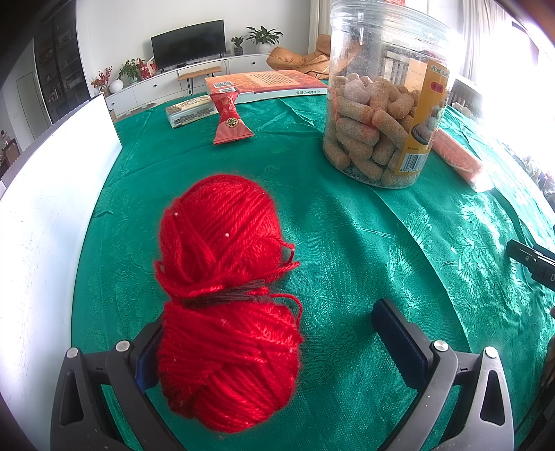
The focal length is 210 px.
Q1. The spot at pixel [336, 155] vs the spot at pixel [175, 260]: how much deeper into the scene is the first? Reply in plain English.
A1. Seen from the camera, the spot at pixel [336, 155] lies further off than the spot at pixel [175, 260] by about 0.107 m.

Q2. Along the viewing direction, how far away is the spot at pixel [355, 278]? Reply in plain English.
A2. The distance between the lens and the spot at pixel [355, 278] is 0.124 m.

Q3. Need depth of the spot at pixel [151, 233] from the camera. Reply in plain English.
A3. The distance from the camera to the spot at pixel [151, 233] is 0.145 m.

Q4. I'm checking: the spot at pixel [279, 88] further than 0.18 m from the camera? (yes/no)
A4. yes

